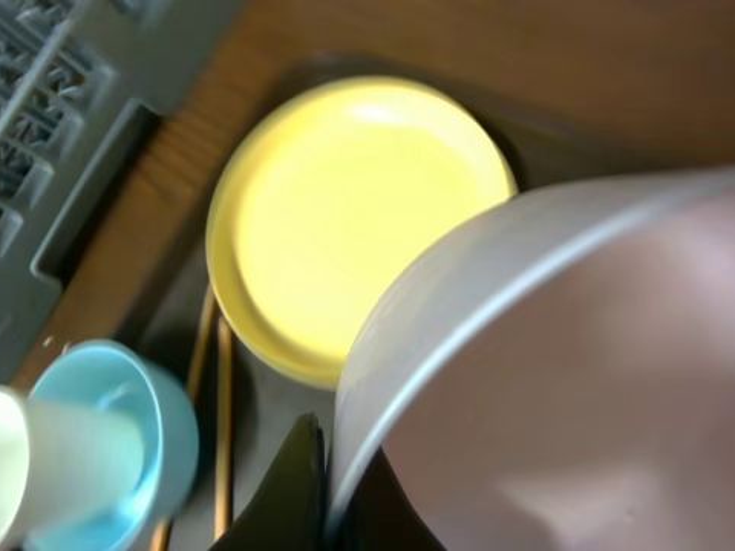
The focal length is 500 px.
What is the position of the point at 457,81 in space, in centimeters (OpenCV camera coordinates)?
(5.6, -12.4, 32.2)

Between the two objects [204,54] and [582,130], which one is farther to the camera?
[204,54]

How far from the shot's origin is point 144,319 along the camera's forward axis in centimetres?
33.6

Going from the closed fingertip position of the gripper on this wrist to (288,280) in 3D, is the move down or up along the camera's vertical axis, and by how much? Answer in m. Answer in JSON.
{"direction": "up", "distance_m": 0.031}

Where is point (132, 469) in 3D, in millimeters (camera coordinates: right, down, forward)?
(-136, 112, 277)

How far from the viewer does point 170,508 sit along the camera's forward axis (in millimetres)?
274

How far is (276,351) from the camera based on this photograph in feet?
0.96

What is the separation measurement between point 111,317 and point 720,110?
39.7 centimetres

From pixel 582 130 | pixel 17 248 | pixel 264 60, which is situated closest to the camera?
pixel 582 130

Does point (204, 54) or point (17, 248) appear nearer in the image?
point (17, 248)

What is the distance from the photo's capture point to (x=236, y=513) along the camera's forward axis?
0.29m

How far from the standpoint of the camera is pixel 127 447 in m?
0.28

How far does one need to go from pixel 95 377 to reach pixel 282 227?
0.488 ft

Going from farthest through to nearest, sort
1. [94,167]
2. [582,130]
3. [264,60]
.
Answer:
[264,60]
[94,167]
[582,130]

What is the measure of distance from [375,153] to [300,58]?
107mm

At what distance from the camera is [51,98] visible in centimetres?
30.4

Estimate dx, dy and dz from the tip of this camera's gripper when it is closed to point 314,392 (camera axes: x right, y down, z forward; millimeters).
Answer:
(-23, 35, 199)

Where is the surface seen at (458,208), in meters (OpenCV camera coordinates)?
(0.052, -0.039, 0.295)

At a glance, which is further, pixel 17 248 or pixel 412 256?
pixel 17 248

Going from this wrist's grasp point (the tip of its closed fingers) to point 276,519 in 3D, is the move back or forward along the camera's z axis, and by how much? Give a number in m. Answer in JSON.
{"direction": "back", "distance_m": 0.037}

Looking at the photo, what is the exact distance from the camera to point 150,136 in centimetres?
38.2

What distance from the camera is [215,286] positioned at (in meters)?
0.31

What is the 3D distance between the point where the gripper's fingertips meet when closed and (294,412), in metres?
0.21

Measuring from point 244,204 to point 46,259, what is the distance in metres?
0.16

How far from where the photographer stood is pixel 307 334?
0.30 meters

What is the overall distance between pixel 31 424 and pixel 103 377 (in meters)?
0.06
